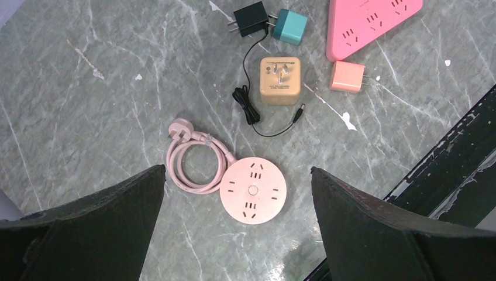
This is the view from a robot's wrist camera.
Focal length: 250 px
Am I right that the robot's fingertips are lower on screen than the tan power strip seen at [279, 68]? yes
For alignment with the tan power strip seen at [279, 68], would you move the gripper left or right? right
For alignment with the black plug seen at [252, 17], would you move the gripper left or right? right
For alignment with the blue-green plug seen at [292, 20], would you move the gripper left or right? right
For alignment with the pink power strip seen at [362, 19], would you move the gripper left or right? right
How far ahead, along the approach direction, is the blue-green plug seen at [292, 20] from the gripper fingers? 310 millimetres
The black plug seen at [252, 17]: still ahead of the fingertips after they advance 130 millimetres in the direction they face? yes
